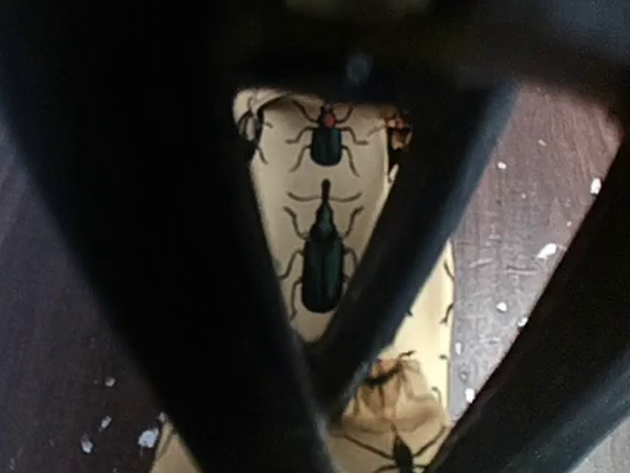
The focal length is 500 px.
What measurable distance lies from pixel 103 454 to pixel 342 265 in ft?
0.235

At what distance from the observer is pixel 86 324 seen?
11.4 centimetres

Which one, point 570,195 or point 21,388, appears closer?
point 21,388

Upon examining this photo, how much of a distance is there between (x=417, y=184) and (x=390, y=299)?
0.067 feet

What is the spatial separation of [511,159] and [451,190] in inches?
2.97

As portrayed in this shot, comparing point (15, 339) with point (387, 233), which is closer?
point (387, 233)

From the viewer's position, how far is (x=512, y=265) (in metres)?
0.126

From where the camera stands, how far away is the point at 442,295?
11.9 centimetres

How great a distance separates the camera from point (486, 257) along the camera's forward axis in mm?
127

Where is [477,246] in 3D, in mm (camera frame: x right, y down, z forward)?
(44, 3, 128)

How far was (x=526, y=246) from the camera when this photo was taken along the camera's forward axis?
0.422 ft

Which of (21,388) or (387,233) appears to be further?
(21,388)

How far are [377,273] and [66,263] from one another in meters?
0.087

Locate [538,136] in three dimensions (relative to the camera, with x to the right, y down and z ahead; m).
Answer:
(0.072, -0.032, 0.147)

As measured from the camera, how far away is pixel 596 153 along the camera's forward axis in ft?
0.476

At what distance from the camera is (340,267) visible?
0.114 meters

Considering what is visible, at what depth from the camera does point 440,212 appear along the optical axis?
0.080m
